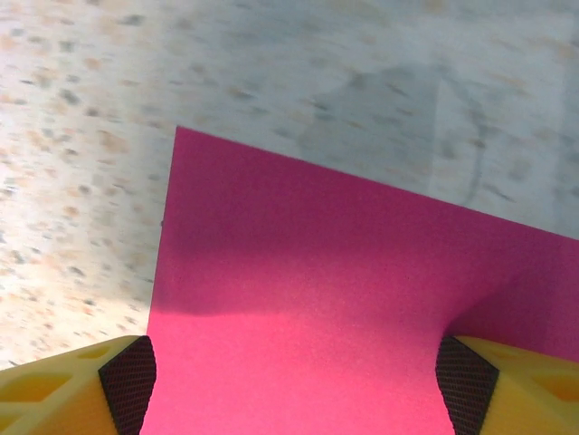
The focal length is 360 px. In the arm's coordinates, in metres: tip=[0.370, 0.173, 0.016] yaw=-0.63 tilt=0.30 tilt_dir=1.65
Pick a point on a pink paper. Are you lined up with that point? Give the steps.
Pink paper: pixel (312, 285)
Spot straight below the gripper: (300, 339)
Error right in the image ≈ 0.003 m
Error up in the image ≈ 0.017 m
Image right, in the arm's axes = (cos(yaw), sin(yaw)) = (cos(-0.63), sin(-0.63)) = (0.808, -0.589)
Image up, in the arm's axes = (-sin(yaw), cos(yaw)) = (0.589, 0.808)
Move = error right · image right + error up · image up = 0.003 · (0.808, -0.589) + 0.017 · (0.589, 0.808) = (0.012, 0.012) m
New position = tip + move = (0.370, 0.173) + (0.012, 0.012) = (0.382, 0.185) m
Length of the move = √(0.012² + 0.012²) = 0.017 m
Lined up (within 0.02 m)? 0.017 < 0.02, so yes
